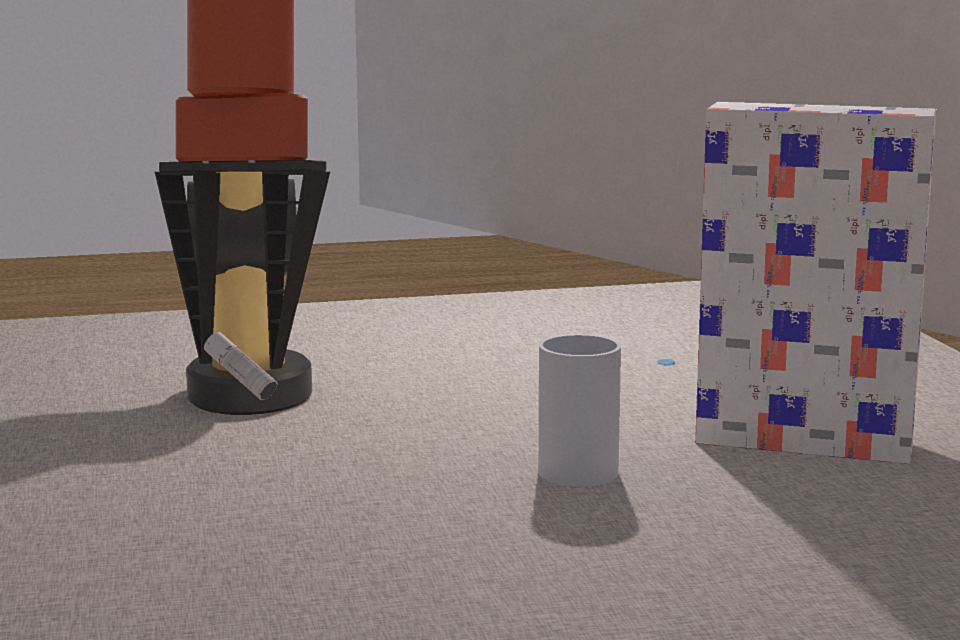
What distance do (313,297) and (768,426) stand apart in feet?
12.378

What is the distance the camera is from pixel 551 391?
124.9cm

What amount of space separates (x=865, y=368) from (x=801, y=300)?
3.06 inches

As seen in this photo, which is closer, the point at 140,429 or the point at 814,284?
the point at 814,284

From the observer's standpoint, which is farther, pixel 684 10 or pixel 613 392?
pixel 684 10

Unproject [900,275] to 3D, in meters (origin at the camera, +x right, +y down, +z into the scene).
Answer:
(0.344, -0.036, 1.271)

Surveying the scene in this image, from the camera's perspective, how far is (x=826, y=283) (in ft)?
4.234

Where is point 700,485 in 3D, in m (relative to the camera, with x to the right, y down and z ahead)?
(0.179, 0.134, 1.260)

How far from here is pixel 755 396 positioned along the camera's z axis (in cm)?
133.2

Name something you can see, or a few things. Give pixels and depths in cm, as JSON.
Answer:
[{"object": "box", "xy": [813, 277], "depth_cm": 129.3}, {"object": "mug", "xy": [579, 409], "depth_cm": 124.2}]

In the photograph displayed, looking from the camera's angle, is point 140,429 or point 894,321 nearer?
point 894,321

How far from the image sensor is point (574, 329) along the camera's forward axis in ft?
5.696

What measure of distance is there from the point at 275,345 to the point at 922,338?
3.244 ft

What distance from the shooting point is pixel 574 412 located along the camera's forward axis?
1244 mm

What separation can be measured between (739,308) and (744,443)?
0.120 m

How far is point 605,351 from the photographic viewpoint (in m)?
1.286

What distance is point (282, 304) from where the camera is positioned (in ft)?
2.951

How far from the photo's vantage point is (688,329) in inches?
68.28
